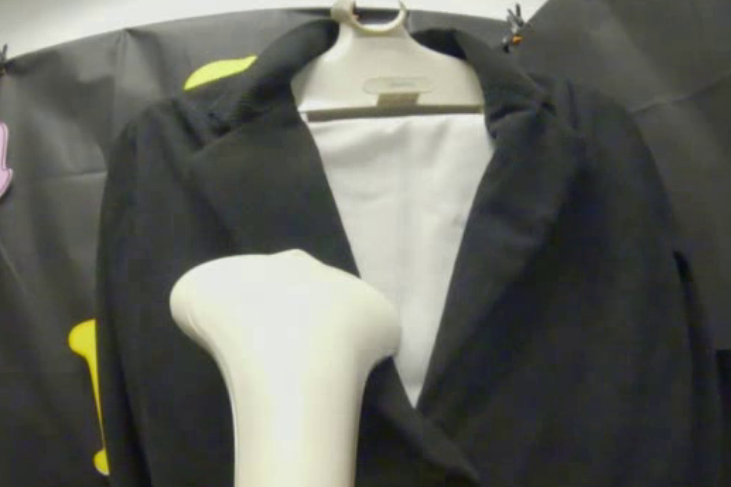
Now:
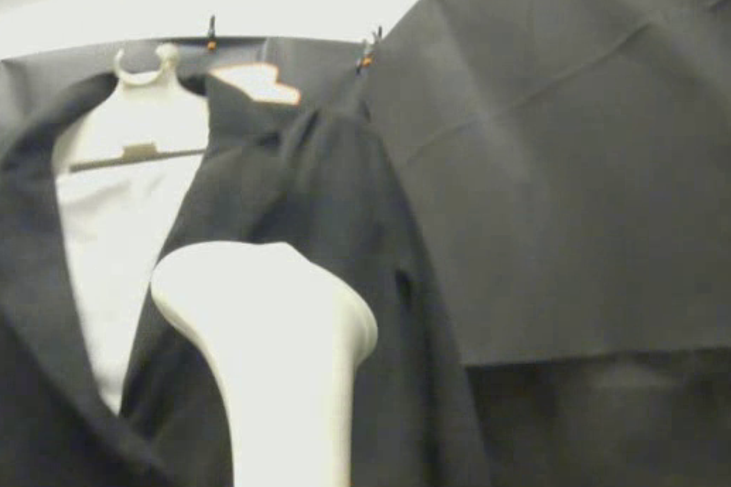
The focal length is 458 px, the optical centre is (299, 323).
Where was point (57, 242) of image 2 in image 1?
[324, 200]
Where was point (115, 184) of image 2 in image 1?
[387, 136]
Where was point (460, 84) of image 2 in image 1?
[631, 66]
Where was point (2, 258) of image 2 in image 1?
[257, 209]
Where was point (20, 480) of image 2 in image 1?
hidden
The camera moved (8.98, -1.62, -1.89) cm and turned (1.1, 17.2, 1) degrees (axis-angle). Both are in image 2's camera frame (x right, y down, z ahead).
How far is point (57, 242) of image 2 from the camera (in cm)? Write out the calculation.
In image 1: (324, 200)
Lens distortion: too large to triangulate
Estimated depth ≈ 23.7 cm
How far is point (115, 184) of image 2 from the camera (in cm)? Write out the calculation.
In image 1: (387, 136)
Lens distortion: too large to triangulate
Estimated depth ≈ 25.8 cm
